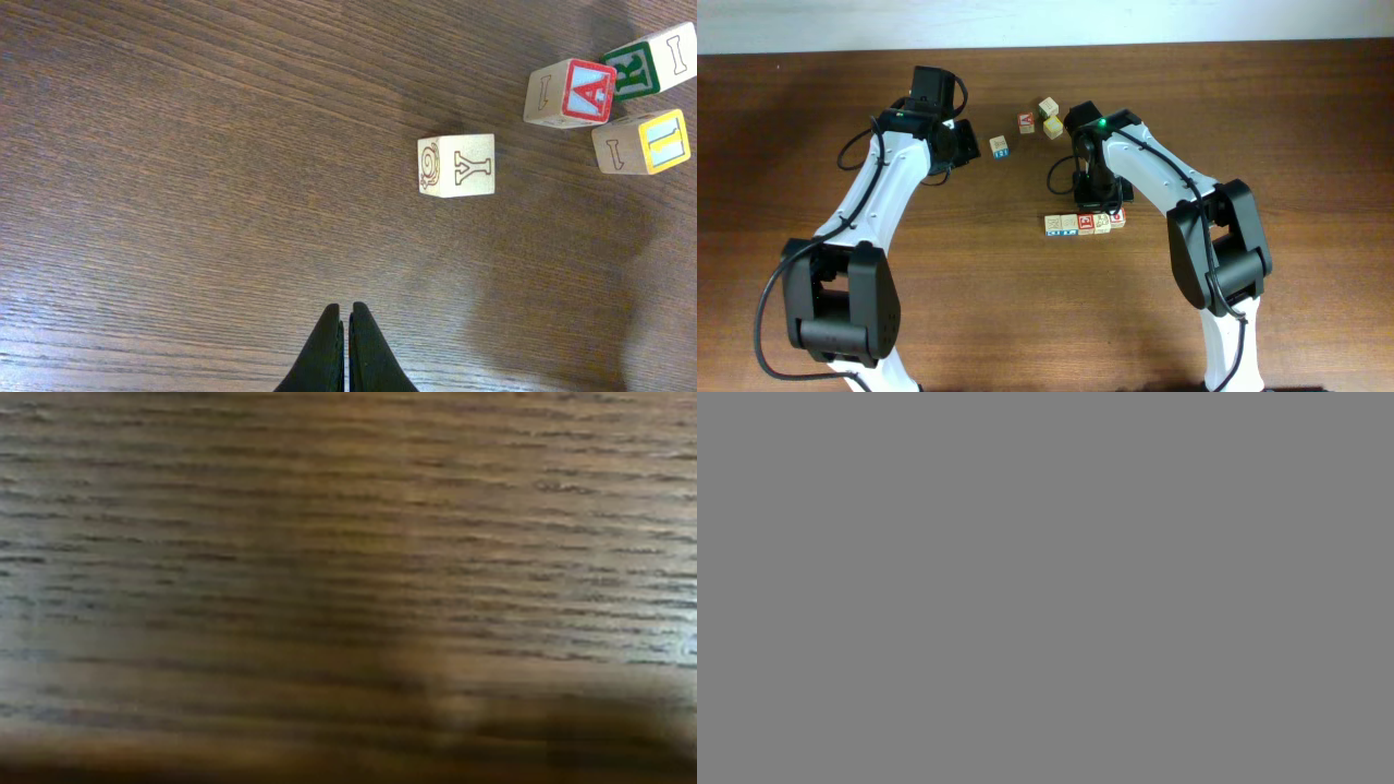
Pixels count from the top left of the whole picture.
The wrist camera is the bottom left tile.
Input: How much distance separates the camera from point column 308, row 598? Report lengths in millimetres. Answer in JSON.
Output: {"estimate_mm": 95}
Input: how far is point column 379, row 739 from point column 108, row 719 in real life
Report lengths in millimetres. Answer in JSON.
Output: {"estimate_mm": 37}
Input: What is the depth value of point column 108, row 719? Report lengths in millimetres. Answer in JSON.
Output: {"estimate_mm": 108}
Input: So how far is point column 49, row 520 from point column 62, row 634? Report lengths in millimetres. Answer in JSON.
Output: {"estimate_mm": 16}
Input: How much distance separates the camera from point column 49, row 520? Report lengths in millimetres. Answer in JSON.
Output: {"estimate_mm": 94}
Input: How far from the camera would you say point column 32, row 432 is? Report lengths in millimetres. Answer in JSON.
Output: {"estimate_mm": 89}
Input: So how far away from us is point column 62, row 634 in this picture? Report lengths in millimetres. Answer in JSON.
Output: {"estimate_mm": 102}
